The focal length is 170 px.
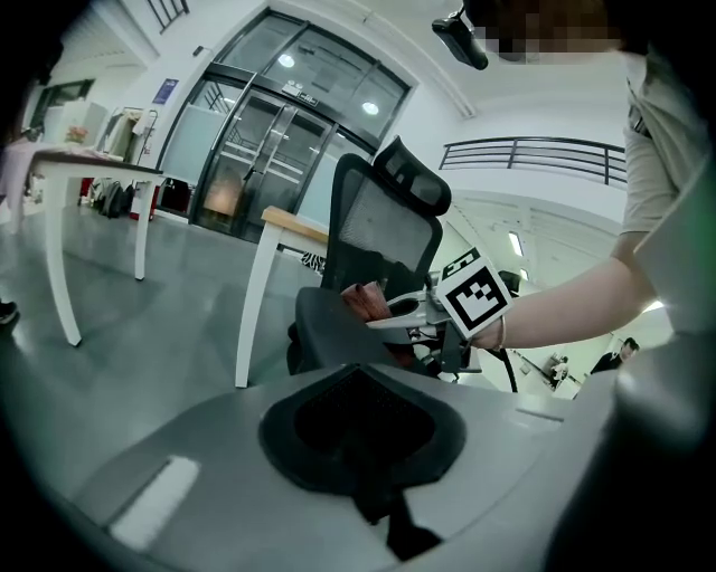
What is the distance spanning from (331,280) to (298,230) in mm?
167

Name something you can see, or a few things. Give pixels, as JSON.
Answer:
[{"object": "white table", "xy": [66, 167]}]

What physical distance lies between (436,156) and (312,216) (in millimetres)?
2967

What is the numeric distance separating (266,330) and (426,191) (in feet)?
3.853

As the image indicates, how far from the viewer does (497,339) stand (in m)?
0.164

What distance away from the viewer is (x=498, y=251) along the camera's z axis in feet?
15.473

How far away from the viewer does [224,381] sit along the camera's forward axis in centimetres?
59.1

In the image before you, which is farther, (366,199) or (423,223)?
(423,223)

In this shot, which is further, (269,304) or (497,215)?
(497,215)

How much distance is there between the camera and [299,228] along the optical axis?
43.6 cm

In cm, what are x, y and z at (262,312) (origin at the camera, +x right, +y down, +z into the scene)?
(-71.7, 21.5, 117.2)

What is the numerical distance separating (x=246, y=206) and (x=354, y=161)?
9.044ft

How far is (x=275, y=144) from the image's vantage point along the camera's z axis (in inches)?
81.89

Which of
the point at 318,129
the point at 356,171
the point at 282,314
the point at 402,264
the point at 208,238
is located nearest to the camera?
the point at 356,171

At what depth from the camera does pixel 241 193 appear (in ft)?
7.182

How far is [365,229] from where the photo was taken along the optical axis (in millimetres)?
476

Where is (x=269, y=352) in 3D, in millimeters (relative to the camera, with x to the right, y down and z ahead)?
(-513, 399, 880)

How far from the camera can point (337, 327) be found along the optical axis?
0.572ft
